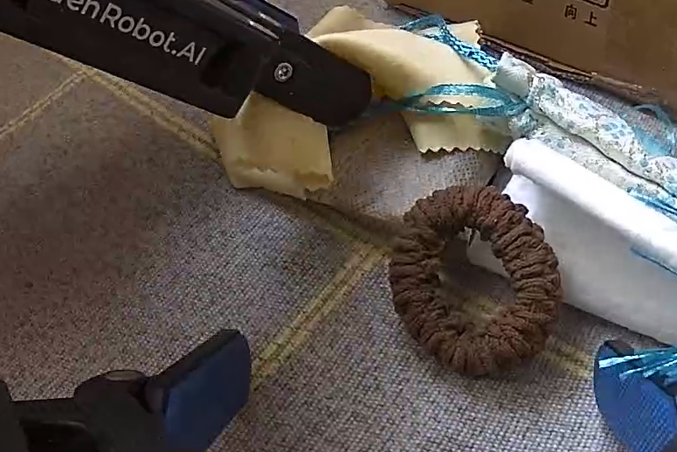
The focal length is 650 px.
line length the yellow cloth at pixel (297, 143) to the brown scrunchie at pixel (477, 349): 0.072 metres.
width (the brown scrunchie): 0.039 metres.
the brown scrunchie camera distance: 0.154 metres.
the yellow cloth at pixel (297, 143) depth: 0.173 metres.
